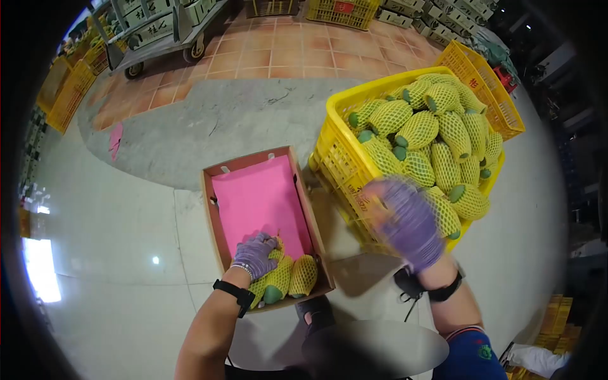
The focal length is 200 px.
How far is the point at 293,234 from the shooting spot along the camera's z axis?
0.570m

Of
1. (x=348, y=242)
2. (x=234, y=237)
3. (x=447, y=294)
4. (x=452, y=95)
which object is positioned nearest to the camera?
(x=447, y=294)

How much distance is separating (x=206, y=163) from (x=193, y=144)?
0.336ft

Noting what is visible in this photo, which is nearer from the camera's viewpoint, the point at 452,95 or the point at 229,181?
the point at 452,95

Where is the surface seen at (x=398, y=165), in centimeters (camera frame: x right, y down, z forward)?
(16.4, -6.5, 36.6)

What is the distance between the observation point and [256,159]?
0.555 meters

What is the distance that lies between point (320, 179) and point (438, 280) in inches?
18.46

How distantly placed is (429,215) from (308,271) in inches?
14.77

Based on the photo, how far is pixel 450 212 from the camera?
326mm

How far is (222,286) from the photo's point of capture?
31.9 centimetres

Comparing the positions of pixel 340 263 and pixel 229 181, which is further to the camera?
pixel 340 263

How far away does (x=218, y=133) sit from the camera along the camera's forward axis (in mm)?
611

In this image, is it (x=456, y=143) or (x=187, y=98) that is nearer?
(x=456, y=143)

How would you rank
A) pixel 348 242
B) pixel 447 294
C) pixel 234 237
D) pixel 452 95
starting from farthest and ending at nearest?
pixel 348 242, pixel 234 237, pixel 452 95, pixel 447 294

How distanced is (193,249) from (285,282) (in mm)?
335

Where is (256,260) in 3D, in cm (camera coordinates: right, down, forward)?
(-13.2, 13.8, 39.6)

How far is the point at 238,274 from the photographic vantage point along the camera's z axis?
0.352 metres

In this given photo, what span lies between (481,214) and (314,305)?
0.497m

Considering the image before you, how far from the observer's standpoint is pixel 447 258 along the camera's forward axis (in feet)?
0.710

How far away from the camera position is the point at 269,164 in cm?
56.6

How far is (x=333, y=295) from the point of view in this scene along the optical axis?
585mm

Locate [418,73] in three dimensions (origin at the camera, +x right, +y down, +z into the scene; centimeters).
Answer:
(30.7, -37.6, 44.0)

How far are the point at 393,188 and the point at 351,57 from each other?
3.036 ft
